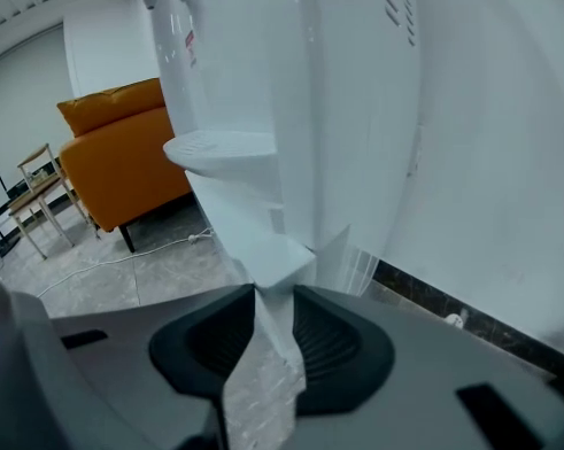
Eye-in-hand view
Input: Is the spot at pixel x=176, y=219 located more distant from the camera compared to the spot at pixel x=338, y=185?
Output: yep
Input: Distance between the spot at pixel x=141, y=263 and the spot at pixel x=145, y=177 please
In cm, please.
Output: 36.3 centimeters
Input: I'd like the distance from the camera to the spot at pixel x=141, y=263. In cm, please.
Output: 60.6 centimeters
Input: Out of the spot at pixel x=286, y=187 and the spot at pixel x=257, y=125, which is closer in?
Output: the spot at pixel x=286, y=187
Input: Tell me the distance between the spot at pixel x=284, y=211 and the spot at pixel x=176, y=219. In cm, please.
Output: 90.0 centimeters
